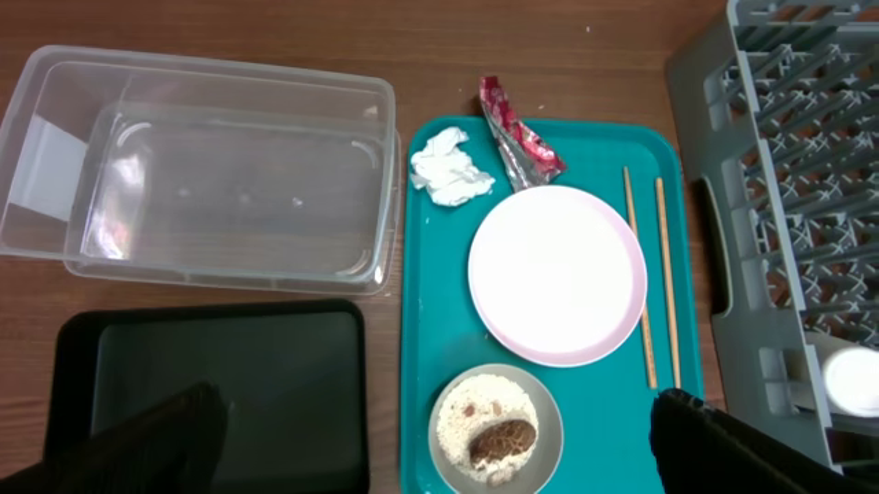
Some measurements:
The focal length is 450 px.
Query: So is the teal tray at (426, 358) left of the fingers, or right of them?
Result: left
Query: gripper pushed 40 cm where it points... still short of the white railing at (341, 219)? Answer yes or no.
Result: I don't see the white railing anywhere in the frame.
